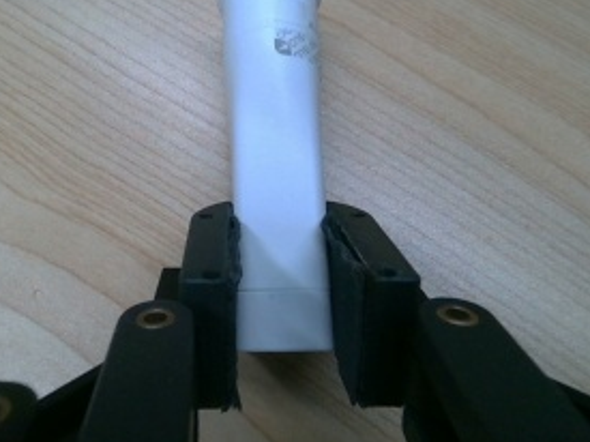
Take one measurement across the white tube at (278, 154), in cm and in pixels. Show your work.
True size ≈ 1.7 cm
Opposite edges: (232, 156), (320, 153)
Apparent size = √((320 − 232)² + (156 − 153)²) = 88 px
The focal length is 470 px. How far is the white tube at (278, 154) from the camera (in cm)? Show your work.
Distance = focal length × true size / apparent size = 470 × 1.7 / 88 = 9.1 cm
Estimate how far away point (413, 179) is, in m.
0.119
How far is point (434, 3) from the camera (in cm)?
13.6
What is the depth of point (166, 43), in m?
0.132
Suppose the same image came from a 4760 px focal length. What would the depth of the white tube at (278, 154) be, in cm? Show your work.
Distance = focal length × true size / apparent size = 4760 × 1.7 / 88 = 92.0 cm
